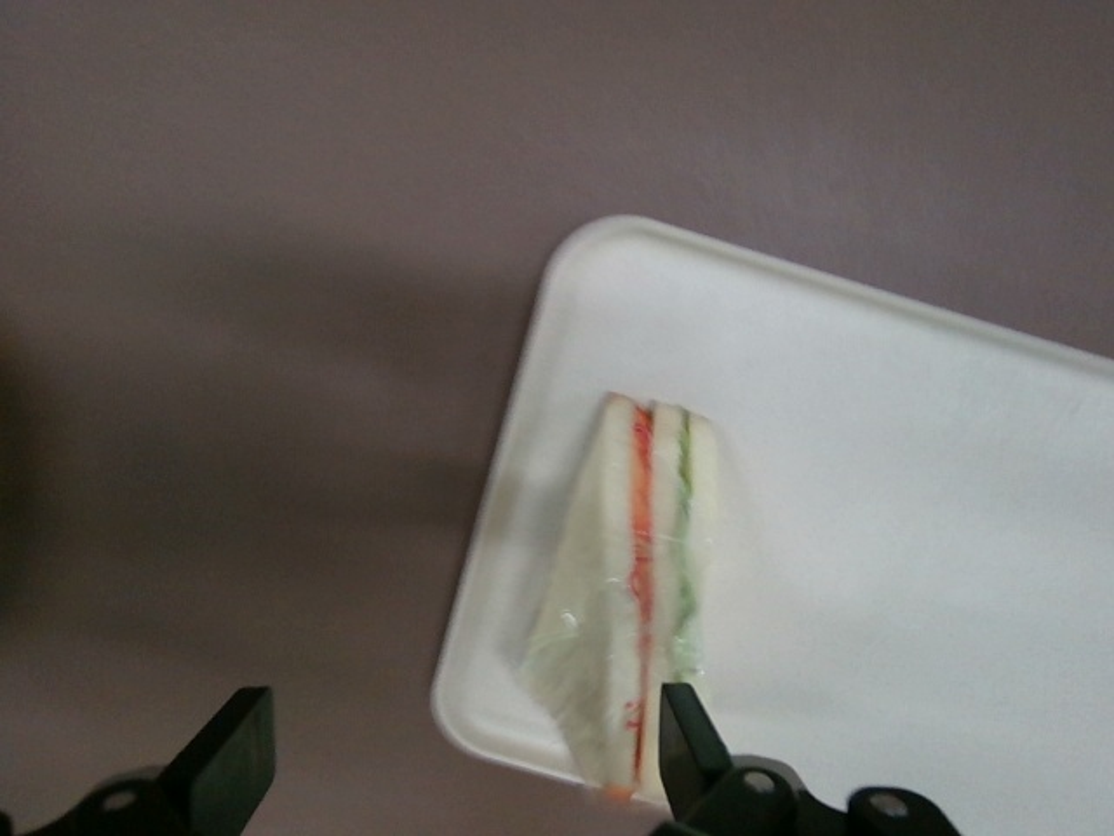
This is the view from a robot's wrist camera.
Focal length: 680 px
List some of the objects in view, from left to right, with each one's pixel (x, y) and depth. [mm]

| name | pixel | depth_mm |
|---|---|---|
| wrapped sandwich | [618, 619] | 271 |
| white plastic tray | [911, 584] | 310 |

